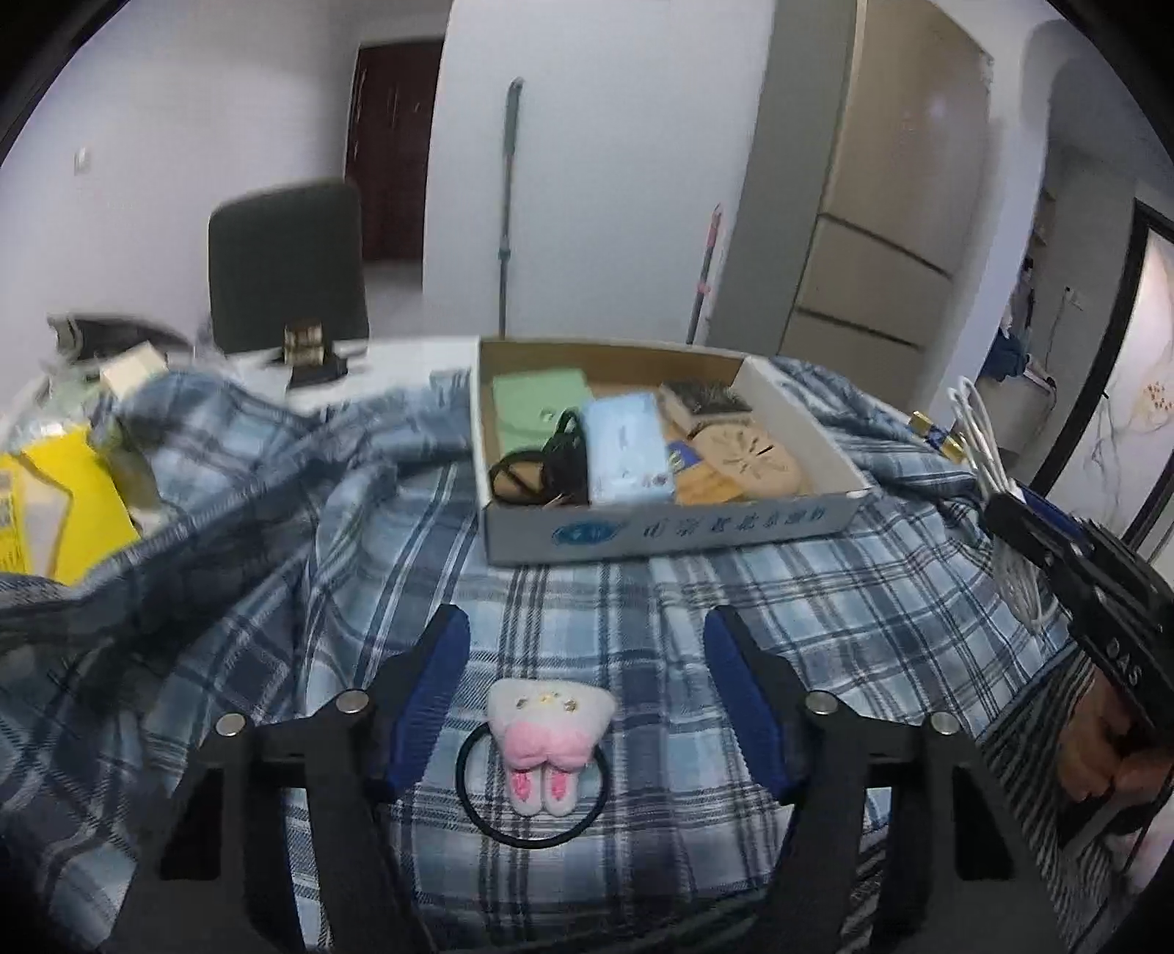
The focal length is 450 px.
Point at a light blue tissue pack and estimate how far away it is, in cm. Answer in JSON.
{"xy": [629, 468], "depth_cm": 22.5}
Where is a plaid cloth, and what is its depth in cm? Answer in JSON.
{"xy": [315, 541], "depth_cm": 17.8}
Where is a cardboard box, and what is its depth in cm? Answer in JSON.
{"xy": [519, 534], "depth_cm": 20.4}
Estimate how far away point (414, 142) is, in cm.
259.4
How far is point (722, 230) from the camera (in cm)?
122.0
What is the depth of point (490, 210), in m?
1.110
